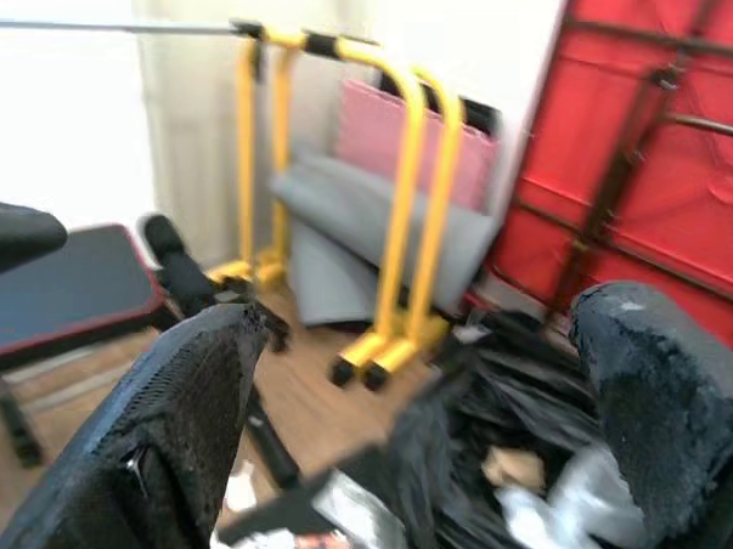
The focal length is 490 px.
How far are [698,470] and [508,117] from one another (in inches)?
49.54

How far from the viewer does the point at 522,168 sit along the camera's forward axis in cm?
116.1

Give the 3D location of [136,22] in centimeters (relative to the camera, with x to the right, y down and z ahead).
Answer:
(-42.5, -46.6, 90.5)

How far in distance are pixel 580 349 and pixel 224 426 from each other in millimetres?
69

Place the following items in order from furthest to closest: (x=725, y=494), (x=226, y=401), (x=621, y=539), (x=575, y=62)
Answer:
(x=575, y=62)
(x=621, y=539)
(x=226, y=401)
(x=725, y=494)

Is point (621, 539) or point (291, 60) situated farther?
point (291, 60)

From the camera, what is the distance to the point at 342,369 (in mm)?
1182

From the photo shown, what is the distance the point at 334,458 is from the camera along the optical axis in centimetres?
103.1

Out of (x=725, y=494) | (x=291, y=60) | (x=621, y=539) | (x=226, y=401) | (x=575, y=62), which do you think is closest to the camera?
(x=725, y=494)

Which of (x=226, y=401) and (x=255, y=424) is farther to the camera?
(x=255, y=424)

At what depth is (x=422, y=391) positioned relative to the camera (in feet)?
2.899

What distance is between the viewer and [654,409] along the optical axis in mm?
75

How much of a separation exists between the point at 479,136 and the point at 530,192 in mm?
190

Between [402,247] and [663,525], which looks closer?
[663,525]

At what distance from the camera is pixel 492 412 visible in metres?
0.891

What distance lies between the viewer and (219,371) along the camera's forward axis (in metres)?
0.082

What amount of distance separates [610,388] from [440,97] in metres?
0.965

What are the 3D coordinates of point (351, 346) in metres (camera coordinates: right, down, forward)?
(-0.041, 0.194, 1.330)

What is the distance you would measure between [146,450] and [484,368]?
2.925 ft

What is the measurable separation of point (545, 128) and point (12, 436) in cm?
125.8

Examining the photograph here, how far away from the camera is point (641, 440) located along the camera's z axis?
0.261ft

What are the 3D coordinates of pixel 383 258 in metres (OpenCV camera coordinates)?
(0.041, -0.040, 1.227)

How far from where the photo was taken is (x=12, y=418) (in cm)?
96.7
